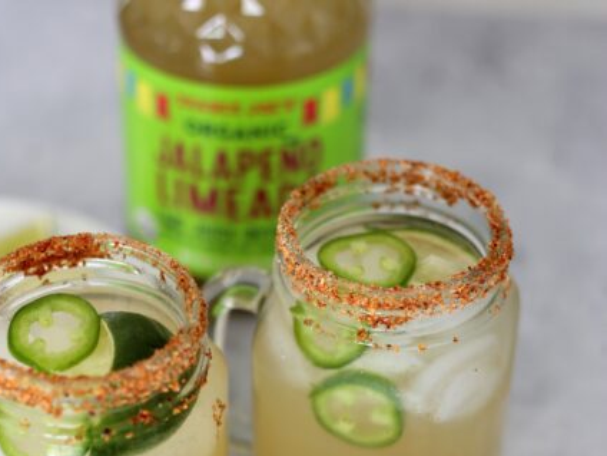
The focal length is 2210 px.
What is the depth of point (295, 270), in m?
0.649
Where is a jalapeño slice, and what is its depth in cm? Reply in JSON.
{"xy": [370, 258], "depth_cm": 66.5}
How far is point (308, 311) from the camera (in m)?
0.661
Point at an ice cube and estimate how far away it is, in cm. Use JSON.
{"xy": [457, 379], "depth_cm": 66.0}
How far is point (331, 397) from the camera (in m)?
0.664
